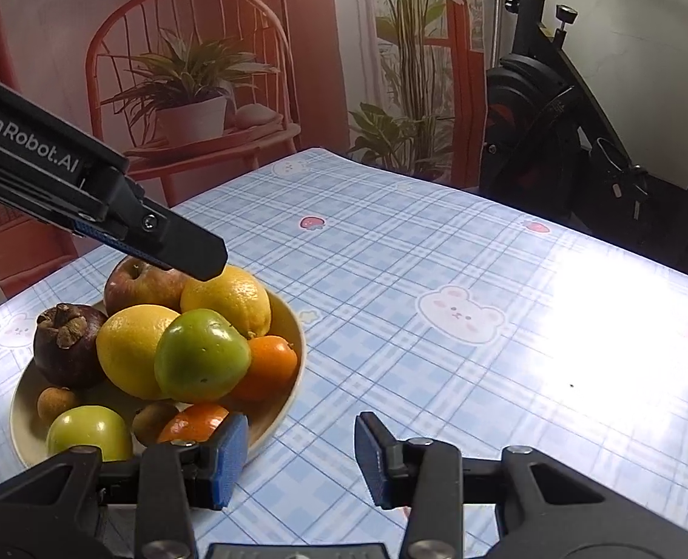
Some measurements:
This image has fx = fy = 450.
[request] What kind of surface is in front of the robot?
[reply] A table with a blue-and-white plaid tablecloth
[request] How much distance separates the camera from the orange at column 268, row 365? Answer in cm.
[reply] 23.7cm
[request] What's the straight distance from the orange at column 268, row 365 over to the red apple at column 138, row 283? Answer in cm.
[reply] 10.5cm
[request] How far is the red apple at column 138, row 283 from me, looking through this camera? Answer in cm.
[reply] 26.8cm
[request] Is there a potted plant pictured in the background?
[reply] Yes, a leafy plant in a pot is shown in the background.
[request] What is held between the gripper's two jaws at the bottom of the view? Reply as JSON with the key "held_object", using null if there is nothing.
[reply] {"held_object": null}
